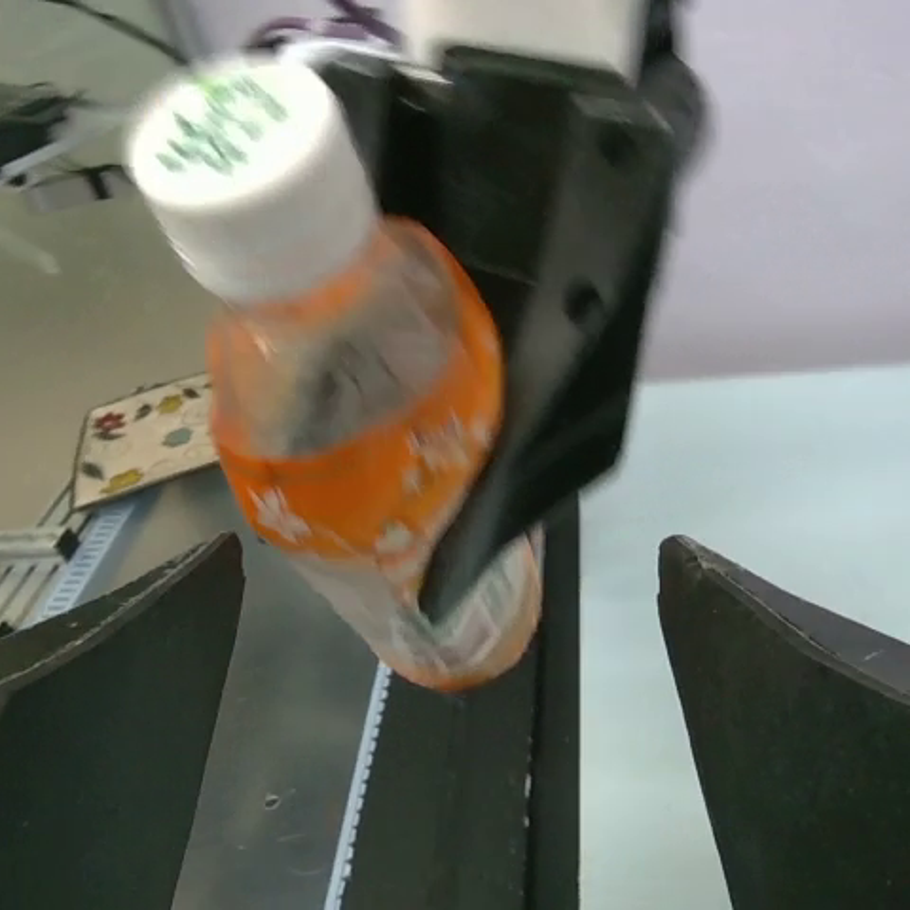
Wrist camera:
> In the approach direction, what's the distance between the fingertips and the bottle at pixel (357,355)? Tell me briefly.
I'd say 0.5in.
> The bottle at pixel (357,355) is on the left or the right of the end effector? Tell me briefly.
From what I can see, left.
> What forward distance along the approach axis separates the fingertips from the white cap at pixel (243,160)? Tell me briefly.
Estimated 0.4in.
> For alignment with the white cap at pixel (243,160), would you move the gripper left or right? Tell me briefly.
Left, as far as I can tell.
